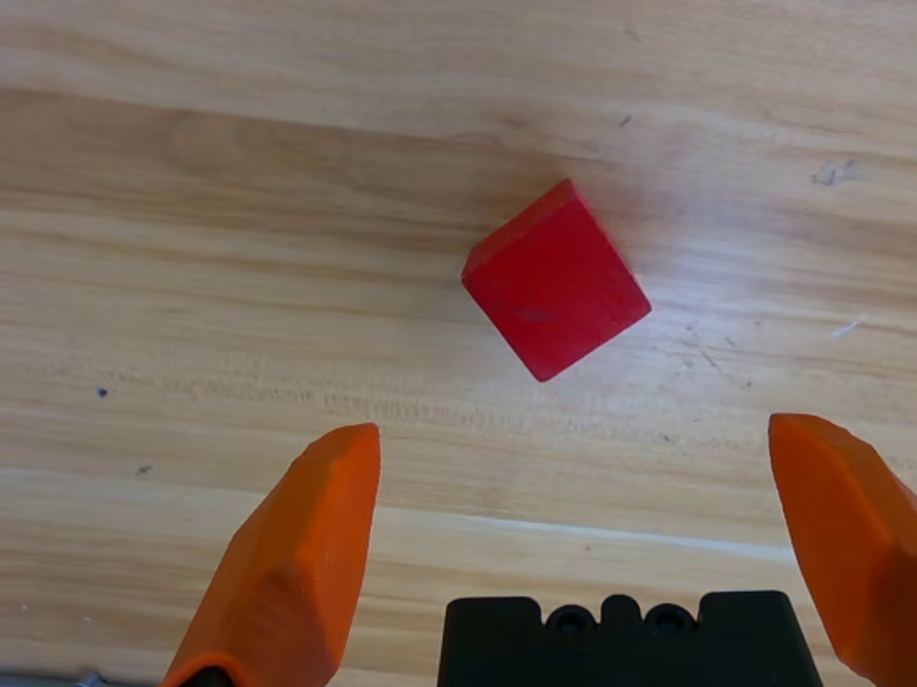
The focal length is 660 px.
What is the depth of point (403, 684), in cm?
30.6
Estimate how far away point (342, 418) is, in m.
0.247
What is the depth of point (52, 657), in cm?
29.9
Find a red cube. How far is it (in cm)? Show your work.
Pixel: (557, 282)
Edges: (492, 323), (612, 243)
Size in pixels = sqrt((612 - 492)**2 + (323 - 243)**2) = 144 px
True size ~ 4.0 cm
Distance from the camera = focal length * true size / size in pixels = 660 * 4.0 / 144 = 18.3 cm
